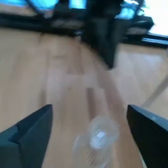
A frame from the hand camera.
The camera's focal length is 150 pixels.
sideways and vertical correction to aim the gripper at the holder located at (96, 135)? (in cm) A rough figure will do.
Right: 2cm and down: 13cm.
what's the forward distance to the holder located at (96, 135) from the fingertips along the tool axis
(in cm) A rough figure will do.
~13cm.
